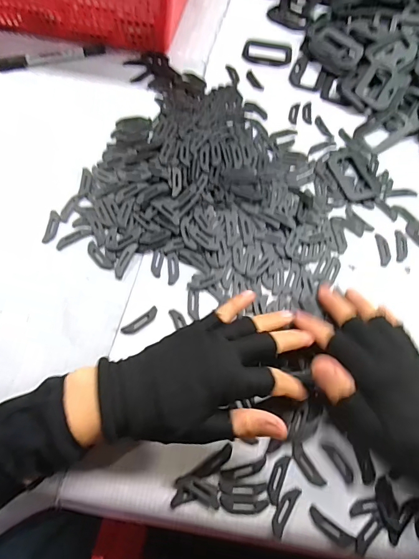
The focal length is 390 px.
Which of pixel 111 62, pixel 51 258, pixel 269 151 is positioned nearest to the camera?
pixel 51 258

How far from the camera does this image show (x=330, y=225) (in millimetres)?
390

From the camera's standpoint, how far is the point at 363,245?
0.383m

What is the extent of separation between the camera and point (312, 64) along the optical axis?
19.43 inches

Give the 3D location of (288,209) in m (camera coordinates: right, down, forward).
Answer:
(0.078, -0.069, 0.390)

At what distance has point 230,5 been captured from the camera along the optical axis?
1.785 ft

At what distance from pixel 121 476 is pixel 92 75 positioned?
436 millimetres

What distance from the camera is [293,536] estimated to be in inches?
10.91

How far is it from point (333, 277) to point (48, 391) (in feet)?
0.843

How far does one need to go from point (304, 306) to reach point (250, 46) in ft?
1.185

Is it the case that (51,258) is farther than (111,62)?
No

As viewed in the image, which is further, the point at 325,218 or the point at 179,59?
the point at 179,59

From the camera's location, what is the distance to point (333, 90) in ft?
1.554

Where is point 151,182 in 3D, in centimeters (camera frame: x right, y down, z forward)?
(-5.7, -9.6, 39.0)

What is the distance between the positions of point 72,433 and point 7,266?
183 millimetres

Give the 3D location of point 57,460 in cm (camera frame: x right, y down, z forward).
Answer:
(-9.8, 11.6, 25.2)

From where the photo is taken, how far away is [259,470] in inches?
11.54

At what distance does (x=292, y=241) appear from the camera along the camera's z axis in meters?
0.373

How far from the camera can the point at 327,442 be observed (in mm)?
303

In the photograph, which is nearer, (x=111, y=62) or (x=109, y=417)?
(x=109, y=417)

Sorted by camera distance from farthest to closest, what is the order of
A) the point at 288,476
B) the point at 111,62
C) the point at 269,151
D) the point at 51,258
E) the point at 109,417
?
the point at 111,62
the point at 269,151
the point at 51,258
the point at 288,476
the point at 109,417

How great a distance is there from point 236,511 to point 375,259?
0.251m

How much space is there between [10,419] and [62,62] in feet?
1.379
